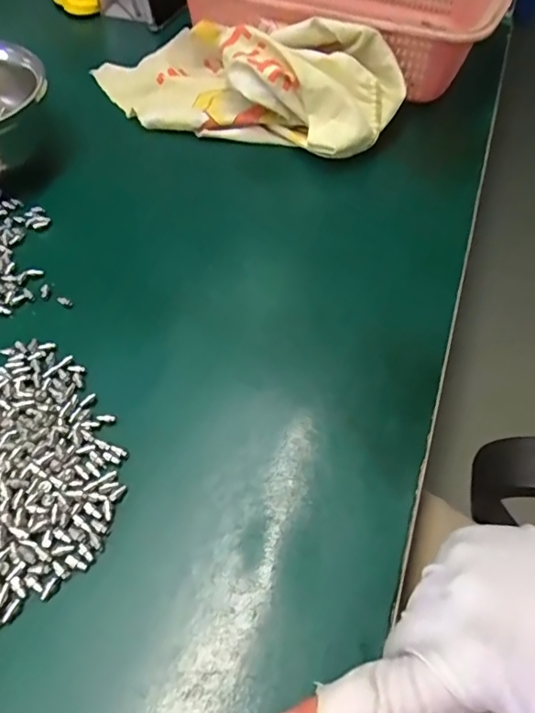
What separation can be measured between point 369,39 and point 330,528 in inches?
14.57

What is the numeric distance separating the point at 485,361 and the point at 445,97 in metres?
0.259

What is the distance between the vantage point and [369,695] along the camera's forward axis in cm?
18.3

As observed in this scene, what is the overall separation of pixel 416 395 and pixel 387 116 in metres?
0.304

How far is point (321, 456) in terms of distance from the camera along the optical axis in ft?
0.908

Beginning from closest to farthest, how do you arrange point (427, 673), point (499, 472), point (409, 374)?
point (427, 673) → point (499, 472) → point (409, 374)

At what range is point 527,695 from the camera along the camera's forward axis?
173 millimetres

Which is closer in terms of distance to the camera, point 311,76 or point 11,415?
point 11,415

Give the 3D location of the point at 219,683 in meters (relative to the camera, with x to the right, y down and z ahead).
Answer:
(-0.020, 0.136, 0.217)

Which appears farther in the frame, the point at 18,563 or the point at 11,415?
the point at 11,415

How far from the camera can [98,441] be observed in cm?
27.4

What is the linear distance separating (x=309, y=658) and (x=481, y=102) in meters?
0.508

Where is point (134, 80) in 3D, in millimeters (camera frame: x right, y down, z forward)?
(-121, -251, 474)

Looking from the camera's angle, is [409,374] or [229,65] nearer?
[229,65]

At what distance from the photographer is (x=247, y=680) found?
0.217m

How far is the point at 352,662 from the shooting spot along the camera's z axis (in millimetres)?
223

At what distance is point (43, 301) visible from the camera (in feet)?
1.092

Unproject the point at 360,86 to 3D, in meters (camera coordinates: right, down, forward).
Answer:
(0.073, -0.212, 0.409)

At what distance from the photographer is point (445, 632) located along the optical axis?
185 mm

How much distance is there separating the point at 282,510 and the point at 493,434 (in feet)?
1.375

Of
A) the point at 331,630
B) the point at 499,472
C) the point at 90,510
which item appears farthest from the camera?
the point at 499,472

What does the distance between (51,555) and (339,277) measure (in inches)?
15.12

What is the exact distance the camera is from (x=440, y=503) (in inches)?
20.39
